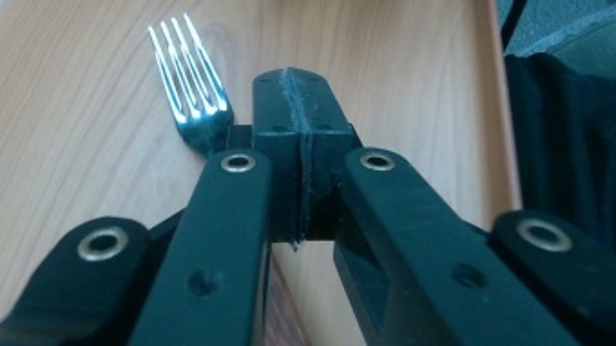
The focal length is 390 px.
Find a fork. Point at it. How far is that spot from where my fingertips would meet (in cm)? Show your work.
Where the fingertips would meet: pixel (282, 112), depth ≈ 10.8 cm
Fork: pixel (202, 109), depth ≈ 15.9 cm
Forward = object depth - fingertip depth = 15.9 - 10.8 = 5.1 cm
Right of the fingertips ≈ -3.0 cm
Down from the fingertips ≈ -0.3 cm
Straight-line distance = √(forward² + right² + down²) = √(5.1² + (-3.0)² + (-0.3)²) = 5.9 cm
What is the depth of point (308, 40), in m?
0.181
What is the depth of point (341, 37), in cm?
18.0
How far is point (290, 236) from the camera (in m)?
0.090
